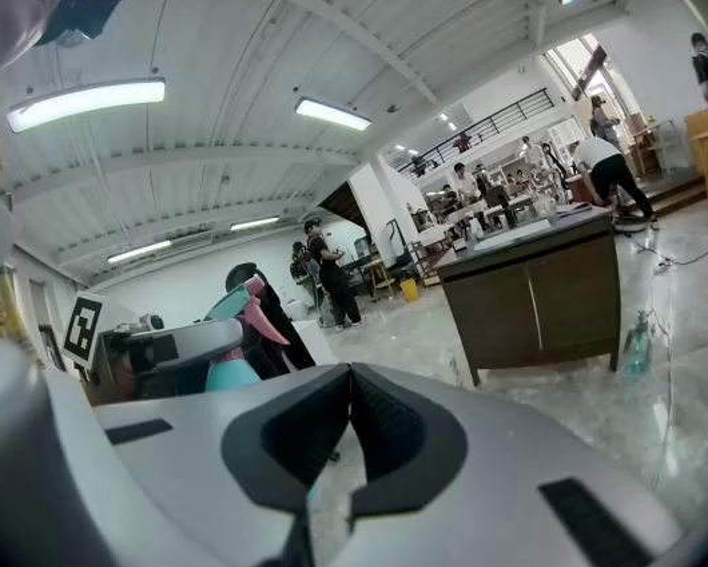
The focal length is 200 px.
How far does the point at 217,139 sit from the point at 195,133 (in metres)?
0.30

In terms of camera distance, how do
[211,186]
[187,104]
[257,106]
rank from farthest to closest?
[211,186] > [257,106] > [187,104]

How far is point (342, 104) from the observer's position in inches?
81.46

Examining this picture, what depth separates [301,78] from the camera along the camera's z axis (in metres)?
1.40

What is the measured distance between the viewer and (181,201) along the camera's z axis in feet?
7.83

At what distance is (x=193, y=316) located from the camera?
388.1 centimetres

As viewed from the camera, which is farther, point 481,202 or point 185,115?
point 481,202

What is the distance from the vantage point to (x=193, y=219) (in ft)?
9.55

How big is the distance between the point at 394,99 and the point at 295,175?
2.23 metres

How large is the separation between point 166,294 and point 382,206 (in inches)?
216.14

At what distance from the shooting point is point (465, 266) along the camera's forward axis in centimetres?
83.8

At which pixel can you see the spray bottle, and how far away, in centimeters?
(235, 363), 15.1 centimeters

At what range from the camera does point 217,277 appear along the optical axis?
424.8 cm

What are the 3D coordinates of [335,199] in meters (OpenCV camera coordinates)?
(-0.480, -2.234, 5.096)

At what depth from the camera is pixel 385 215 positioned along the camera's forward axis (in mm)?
4569

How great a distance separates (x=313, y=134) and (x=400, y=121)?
5.112 feet

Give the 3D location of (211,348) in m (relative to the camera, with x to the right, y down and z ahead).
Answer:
(-0.108, 0.052, 0.134)

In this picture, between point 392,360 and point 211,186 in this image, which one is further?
point 211,186
